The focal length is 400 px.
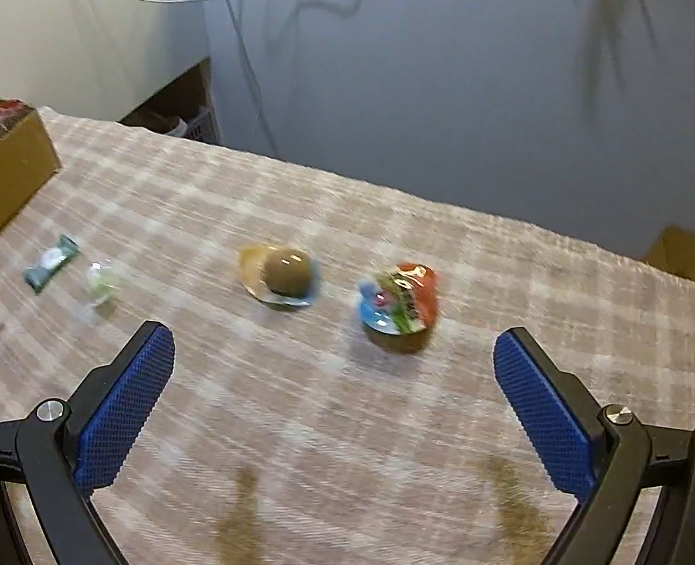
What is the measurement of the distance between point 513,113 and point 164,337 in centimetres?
61.2

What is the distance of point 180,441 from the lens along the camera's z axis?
167 mm

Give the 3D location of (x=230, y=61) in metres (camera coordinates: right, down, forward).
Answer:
(-0.234, -0.435, 0.679)

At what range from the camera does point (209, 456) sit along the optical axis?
0.539ft

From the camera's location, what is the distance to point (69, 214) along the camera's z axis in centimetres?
24.8

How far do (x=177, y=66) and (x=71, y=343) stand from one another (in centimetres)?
63.1

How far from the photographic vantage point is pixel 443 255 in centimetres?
23.0

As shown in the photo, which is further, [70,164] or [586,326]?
[70,164]

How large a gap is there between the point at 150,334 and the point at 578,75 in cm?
61.3

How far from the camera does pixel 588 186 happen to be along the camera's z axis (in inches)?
23.02

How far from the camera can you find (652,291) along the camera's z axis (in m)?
0.206

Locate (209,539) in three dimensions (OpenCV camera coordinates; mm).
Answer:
(-57, 116, 141)

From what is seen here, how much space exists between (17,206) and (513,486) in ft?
1.293

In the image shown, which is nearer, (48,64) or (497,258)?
(497,258)

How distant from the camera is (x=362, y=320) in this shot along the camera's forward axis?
0.676 ft

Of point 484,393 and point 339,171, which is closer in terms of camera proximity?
point 484,393

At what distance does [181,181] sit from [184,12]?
0.541 m

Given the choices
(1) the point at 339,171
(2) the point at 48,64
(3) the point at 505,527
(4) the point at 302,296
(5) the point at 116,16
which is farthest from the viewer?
(1) the point at 339,171

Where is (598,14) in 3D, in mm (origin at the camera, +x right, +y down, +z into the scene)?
(354, -343, 369)

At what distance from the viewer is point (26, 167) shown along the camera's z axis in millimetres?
243

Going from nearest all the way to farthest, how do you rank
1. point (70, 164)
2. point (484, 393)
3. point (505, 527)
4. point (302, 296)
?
point (505, 527)
point (484, 393)
point (302, 296)
point (70, 164)

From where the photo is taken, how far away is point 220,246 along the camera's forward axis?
234 mm

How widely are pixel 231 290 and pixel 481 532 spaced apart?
17.9 cm
